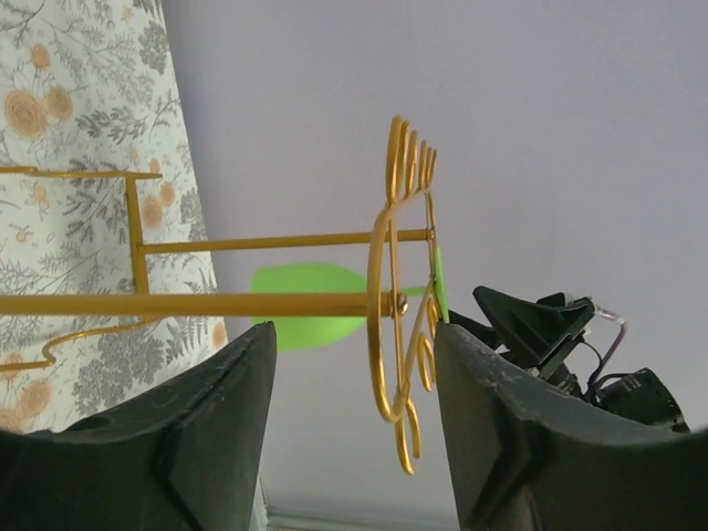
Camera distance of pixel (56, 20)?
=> About 17.1 inches
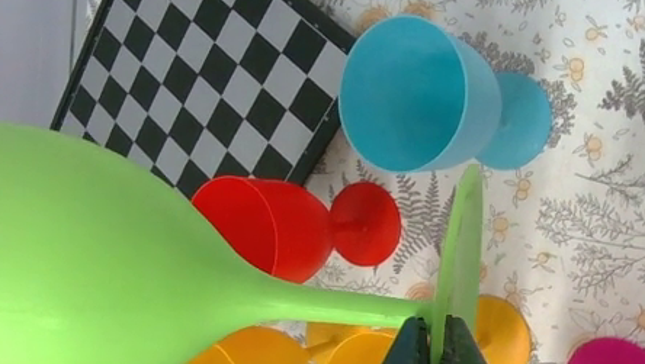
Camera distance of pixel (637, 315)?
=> About 16.6 inches
